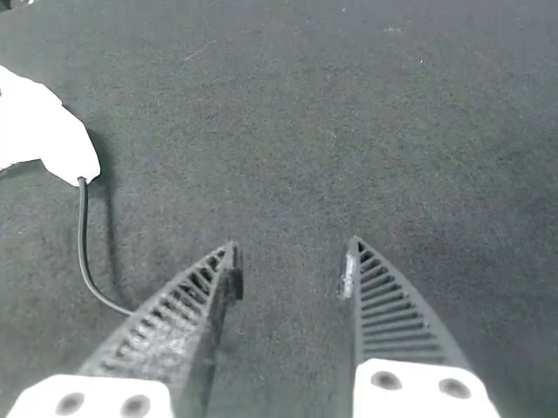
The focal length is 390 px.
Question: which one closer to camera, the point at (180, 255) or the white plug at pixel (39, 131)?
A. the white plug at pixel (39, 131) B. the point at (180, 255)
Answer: B.

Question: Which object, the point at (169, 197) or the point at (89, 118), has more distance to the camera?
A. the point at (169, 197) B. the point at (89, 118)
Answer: B.

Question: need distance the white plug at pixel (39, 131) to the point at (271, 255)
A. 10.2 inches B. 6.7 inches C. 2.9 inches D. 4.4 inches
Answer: B.

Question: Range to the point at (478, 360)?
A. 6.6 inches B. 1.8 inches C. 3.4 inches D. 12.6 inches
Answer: A.

